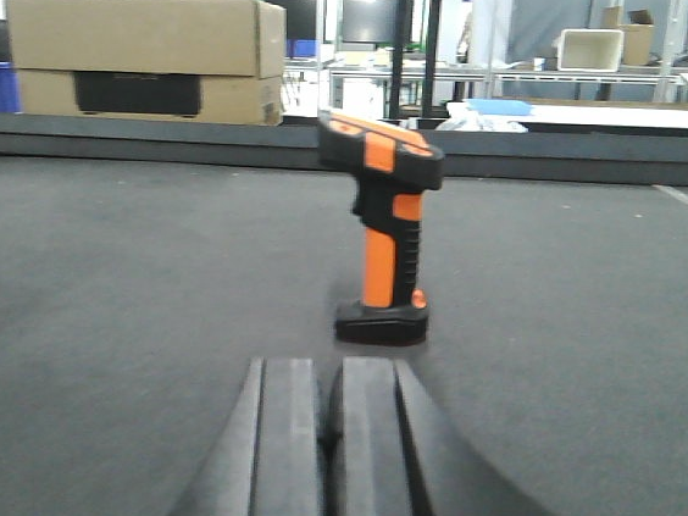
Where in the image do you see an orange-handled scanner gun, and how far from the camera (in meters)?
[386, 240], 0.475 meters

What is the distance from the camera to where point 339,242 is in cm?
73.8

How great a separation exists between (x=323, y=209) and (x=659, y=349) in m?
0.487

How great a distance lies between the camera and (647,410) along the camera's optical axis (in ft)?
1.383

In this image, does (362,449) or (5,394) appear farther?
(5,394)

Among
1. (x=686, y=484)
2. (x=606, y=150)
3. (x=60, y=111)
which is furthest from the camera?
(x=60, y=111)

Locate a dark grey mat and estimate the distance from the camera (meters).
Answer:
[120, 332], 0.509 meters

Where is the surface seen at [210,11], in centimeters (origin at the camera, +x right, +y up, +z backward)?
(-24.0, 44.3, -107.5)

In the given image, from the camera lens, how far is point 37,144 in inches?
45.66

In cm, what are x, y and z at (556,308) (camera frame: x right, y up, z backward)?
(19.8, -4.7, -57.4)

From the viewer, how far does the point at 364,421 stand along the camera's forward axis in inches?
3.72

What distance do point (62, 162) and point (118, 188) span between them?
0.800ft

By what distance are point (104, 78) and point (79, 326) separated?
0.773 meters

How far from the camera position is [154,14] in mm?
1081

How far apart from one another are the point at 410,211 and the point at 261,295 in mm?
192

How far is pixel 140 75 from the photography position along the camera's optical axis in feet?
3.709

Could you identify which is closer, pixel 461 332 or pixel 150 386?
pixel 150 386

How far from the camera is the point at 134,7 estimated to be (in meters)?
1.080

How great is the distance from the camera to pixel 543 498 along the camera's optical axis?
34.2cm

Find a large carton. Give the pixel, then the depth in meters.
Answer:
(138,57), 1.111 meters
